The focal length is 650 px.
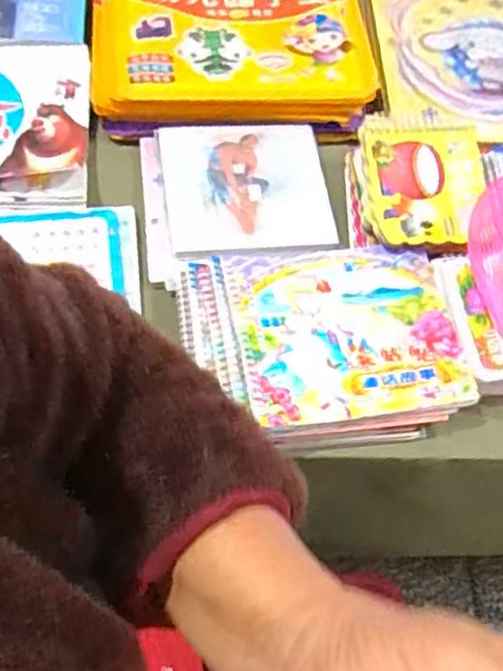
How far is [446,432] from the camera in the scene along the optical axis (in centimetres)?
63.4

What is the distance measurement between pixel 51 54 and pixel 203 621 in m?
0.702

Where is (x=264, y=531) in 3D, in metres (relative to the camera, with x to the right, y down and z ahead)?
(0.005, 0.083, 0.264)

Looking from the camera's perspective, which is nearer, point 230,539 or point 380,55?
point 230,539

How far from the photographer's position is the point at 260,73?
0.774m

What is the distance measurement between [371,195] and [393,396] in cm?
22.8

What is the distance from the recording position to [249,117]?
0.768 meters

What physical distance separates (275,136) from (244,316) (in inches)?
10.09

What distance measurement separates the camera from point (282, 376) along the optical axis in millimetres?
591

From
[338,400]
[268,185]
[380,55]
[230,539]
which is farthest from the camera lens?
[380,55]

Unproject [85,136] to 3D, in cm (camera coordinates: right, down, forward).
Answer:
(-18.4, -21.4, 74.2)

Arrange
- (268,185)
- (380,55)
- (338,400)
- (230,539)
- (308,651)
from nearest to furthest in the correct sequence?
(308,651)
(230,539)
(338,400)
(268,185)
(380,55)

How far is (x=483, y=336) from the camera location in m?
0.650

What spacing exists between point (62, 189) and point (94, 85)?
0.434 feet

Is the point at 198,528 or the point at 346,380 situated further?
the point at 346,380

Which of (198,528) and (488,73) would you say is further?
(488,73)

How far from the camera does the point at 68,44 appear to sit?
30.69 inches

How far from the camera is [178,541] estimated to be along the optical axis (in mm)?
259

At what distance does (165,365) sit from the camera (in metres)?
0.324

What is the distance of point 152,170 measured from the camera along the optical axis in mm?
746

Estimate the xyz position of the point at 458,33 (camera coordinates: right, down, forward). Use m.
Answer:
(0.255, -0.368, 0.883)

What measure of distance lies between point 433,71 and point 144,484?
2.390ft

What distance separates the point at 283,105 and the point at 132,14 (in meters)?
0.208
